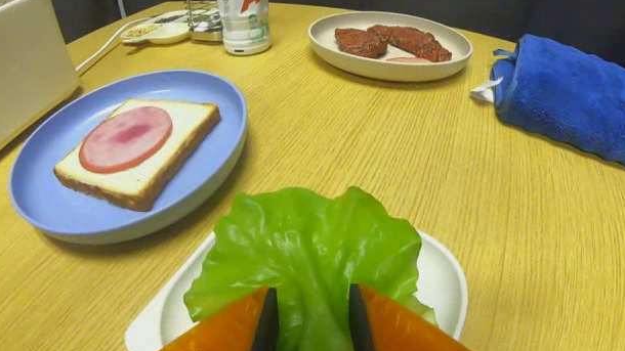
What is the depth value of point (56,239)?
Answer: Approximately 0.194 m.
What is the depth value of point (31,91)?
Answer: Approximately 0.274 m.
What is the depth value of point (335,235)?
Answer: Approximately 0.158 m.
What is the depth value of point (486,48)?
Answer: Approximately 0.454 m.
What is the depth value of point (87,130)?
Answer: Approximately 0.273 m.
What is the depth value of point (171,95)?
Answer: Approximately 0.312 m.
